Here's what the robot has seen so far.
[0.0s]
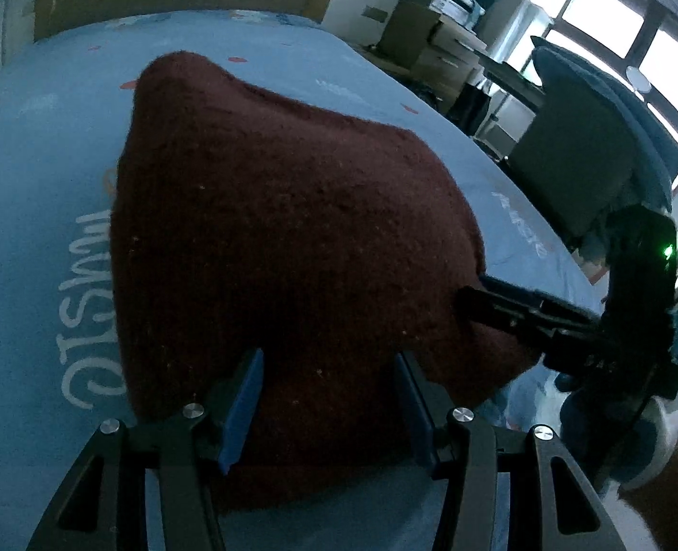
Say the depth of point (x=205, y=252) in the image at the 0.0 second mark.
10.2 cm
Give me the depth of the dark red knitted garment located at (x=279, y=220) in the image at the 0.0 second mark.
11.2 cm
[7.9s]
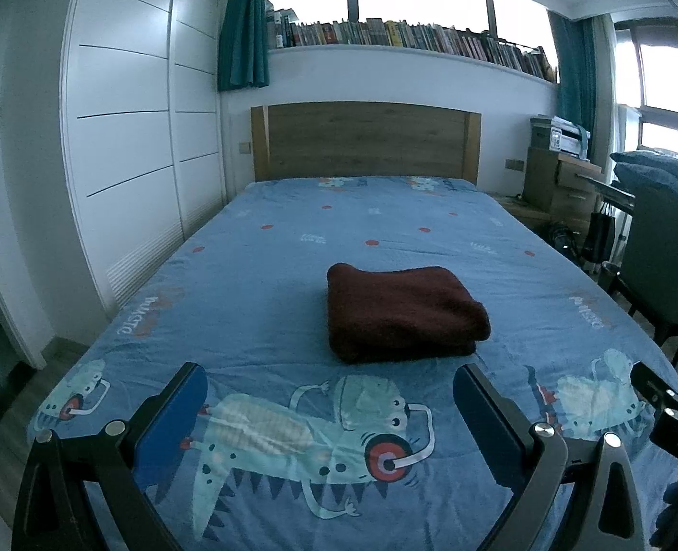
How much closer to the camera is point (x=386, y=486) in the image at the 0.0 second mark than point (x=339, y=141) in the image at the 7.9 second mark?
165.8 cm
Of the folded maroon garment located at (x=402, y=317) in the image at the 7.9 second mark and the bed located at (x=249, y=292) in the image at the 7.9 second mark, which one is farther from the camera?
the bed
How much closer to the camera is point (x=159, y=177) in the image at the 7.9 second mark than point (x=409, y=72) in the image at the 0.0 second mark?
18.7 cm
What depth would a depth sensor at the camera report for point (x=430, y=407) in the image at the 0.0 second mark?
8.1 cm
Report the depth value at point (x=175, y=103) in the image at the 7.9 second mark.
116.2 cm
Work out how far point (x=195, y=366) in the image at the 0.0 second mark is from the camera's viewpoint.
9.8 cm
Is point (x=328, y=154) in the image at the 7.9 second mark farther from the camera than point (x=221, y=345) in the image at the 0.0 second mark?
yes
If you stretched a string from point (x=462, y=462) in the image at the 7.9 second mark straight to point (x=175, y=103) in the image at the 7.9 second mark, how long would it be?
172.9 cm
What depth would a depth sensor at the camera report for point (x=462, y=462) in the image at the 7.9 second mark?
25.3 cm
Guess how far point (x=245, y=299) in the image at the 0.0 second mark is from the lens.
10.7 cm
